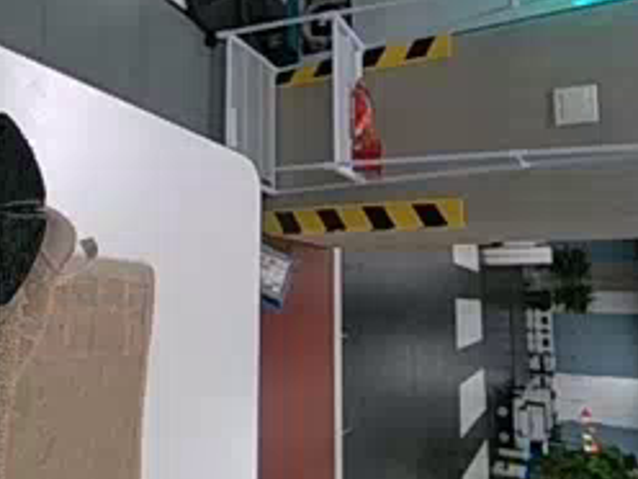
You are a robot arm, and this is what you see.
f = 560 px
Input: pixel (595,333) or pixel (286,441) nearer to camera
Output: Pixel (286,441)
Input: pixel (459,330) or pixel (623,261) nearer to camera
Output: Pixel (459,330)
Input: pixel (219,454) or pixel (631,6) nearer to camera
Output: Pixel (219,454)
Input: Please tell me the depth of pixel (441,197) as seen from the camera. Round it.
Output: 2.1 metres
